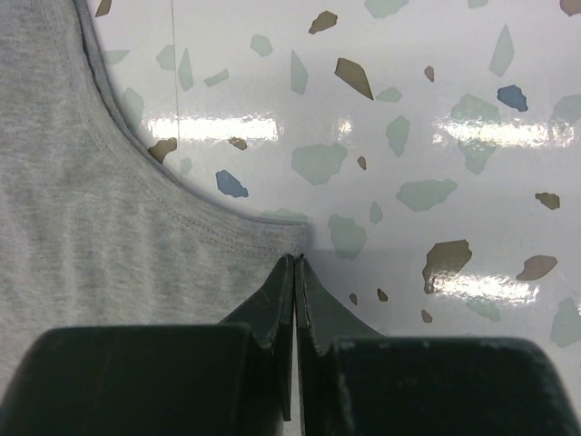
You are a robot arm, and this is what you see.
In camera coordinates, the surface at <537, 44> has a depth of 0.115 m.
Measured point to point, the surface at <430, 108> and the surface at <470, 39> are 0.025 m apart.
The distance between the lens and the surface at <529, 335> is 0.138 m.
